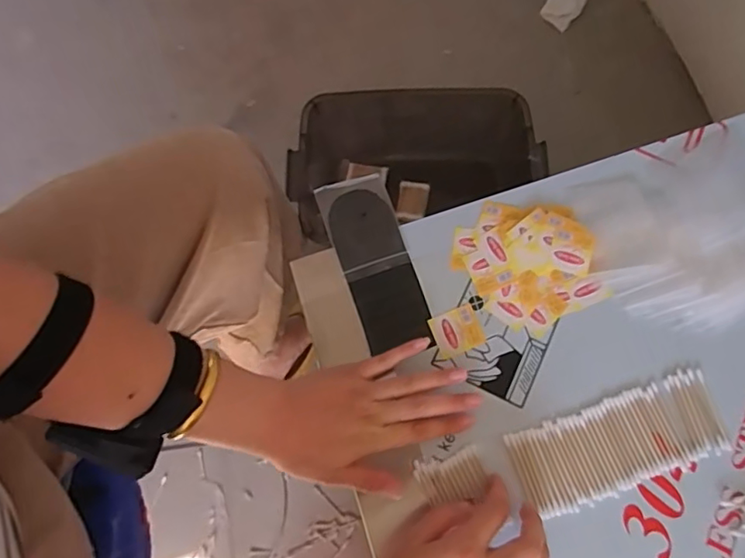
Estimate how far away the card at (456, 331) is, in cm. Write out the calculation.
Edge pixels: (435, 341), (480, 321)
Physical size ≈ 4.5 cm
Size in the image = √((480 - 435)² + (341 - 321)²) = 49 px
Focal length ≈ 550 px
Distance = focal length × physical size / size in the image = 550 × 4.5 / 49 = 50.5 cm
